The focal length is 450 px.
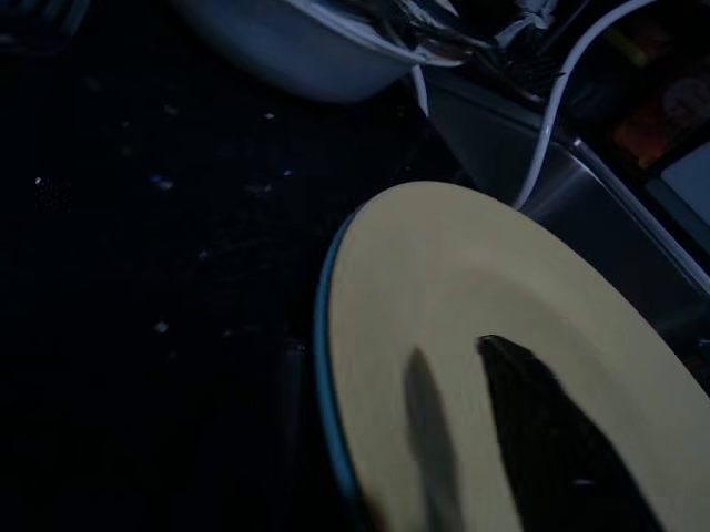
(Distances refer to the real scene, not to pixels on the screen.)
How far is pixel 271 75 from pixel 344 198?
0.195 ft

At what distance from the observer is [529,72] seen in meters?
0.533

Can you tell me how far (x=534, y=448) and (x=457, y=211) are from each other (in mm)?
115

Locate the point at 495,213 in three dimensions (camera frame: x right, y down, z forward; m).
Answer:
(0.060, -0.023, 0.196)

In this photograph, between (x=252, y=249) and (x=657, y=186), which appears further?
(x=657, y=186)

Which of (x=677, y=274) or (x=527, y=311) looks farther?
(x=677, y=274)

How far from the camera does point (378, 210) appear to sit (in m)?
0.137

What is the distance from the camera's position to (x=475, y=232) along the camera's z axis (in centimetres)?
18.8

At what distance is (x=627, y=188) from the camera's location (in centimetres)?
62.7

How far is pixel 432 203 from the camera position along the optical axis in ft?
0.542

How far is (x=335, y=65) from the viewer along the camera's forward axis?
0.180 meters

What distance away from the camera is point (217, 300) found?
0.403ft

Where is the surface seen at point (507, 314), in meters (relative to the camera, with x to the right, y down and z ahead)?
(0.063, 0.020, 0.188)

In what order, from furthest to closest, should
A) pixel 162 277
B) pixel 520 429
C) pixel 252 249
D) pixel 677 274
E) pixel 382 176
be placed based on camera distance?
pixel 677 274 > pixel 382 176 > pixel 252 249 > pixel 162 277 > pixel 520 429

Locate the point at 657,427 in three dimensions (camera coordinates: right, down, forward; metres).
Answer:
(0.128, 0.069, 0.190)

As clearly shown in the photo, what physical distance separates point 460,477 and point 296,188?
0.113m

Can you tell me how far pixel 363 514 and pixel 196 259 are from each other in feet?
0.263

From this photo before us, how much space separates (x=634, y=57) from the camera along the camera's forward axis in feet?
2.016

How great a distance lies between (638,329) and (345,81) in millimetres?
179

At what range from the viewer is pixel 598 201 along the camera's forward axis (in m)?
0.637

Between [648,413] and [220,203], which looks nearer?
[220,203]

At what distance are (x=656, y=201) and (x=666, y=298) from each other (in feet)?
0.497

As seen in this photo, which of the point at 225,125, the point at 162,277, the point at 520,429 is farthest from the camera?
the point at 225,125
